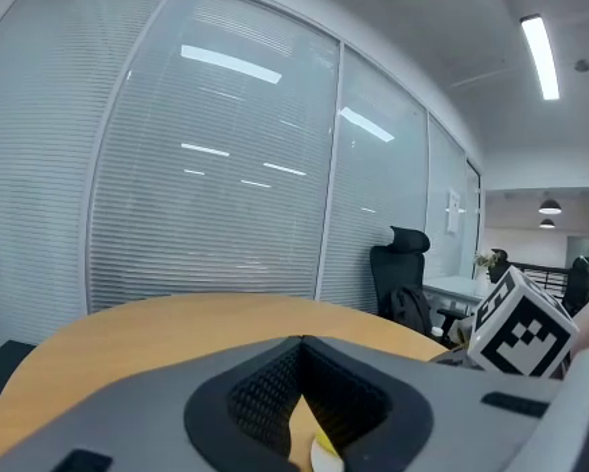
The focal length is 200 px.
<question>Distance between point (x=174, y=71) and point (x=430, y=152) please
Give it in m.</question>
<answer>2.018 metres</answer>
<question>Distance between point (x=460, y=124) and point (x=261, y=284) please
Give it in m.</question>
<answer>3.155 metres</answer>
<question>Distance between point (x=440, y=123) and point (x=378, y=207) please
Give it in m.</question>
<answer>1.449 metres</answer>
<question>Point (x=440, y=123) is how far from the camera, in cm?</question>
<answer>167.5 centimetres</answer>
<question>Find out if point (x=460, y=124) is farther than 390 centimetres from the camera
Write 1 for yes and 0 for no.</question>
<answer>0</answer>
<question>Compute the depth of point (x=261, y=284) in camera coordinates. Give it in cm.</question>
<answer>92.5 centimetres</answer>
